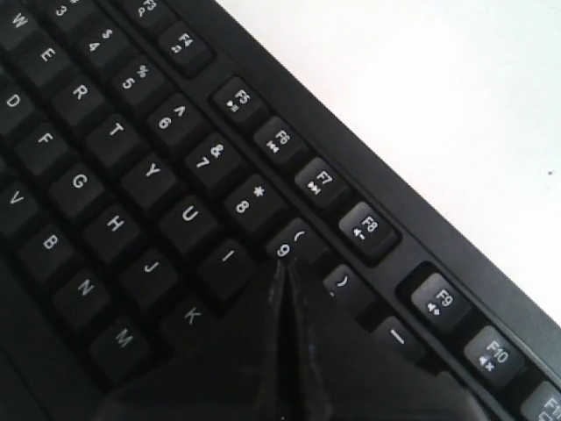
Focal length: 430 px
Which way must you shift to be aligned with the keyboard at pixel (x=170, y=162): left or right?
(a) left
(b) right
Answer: a
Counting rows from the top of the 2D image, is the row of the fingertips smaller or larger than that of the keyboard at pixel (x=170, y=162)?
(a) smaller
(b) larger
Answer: b
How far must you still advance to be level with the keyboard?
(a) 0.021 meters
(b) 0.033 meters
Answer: b
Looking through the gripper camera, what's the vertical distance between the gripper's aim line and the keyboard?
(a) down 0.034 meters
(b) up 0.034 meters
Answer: b
